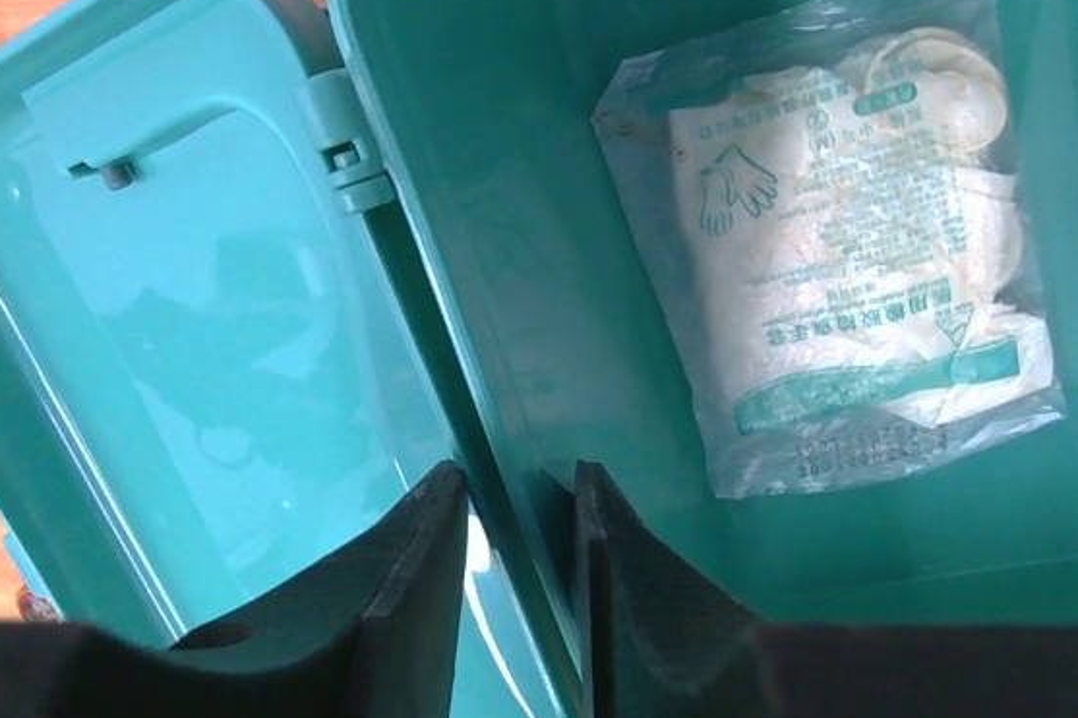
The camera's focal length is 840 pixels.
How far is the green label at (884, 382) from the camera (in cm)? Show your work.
Actual size ≈ 6.9 cm
Edges: (733, 411), (1019, 357)
Size in the image = √((1019 - 733)² + (411 - 357)²) = 291 px
Distance from the camera = focal length × actual size / size in the image = 840 × 6.9 / 291 = 19.9 cm
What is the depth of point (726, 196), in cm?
20.0
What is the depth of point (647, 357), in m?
0.197
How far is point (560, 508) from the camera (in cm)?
13.8
